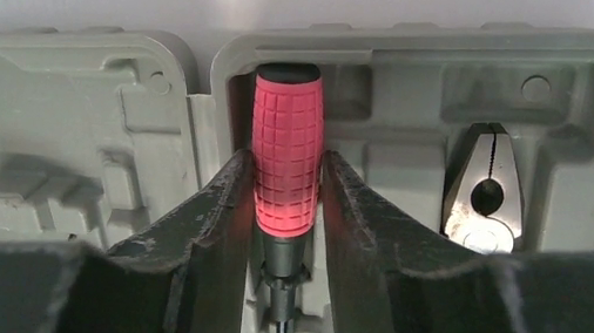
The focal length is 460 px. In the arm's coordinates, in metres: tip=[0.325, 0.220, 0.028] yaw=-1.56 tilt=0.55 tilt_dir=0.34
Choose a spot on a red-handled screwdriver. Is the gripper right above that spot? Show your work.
Red-handled screwdriver: at (287, 126)
Where the gripper would land: (286, 159)
Error right in the picture ≈ 0.002 m
Error up in the picture ≈ 0.018 m
Picture right, in the arm's axes = (cos(yaw), sin(yaw)) = (cos(-1.56), sin(-1.56)) = (0.011, -1.000)
Picture up, in the arm's axes = (-sin(yaw), cos(yaw)) = (1.000, 0.011)
Move = error right × picture right + error up × picture up = 0.002 × (0.011, -1.000) + 0.018 × (1.000, 0.011) = (0.018, -0.002) m
Target = tip + move = (0.325, 0.220) + (0.018, -0.002) = (0.343, 0.218) m
Distance to move = √(0.018² + (-0.002)²) = 0.018 m
Lined up (within 0.02 m)? 0.018 < 0.02, so yes
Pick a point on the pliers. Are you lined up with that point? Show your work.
Pliers: at (485, 199)
Where the gripper would land: (286, 159)
Error right in the picture ≈ 0.063 m
Error up in the picture ≈ -0.009 m
Picture right, in the arm's axes = (cos(yaw), sin(yaw)) = (cos(-1.56), sin(-1.56)) = (0.011, -1.000)
Picture up, in the arm's axes = (-sin(yaw), cos(yaw)) = (1.000, 0.011)
Move = error right × picture right + error up × picture up = 0.063 × (0.011, -1.000) + (-0.009) × (1.000, 0.011) = (-0.008, -0.063) m
Target = tip + move = (0.325, 0.220) + (-0.008, -0.063) = (0.317, 0.157) m
Distance to move = √((-0.008)² + (-0.063)²) = 0.064 m
Lined up (within 0.02 m)? 0.064 ≥ 0.02, so no
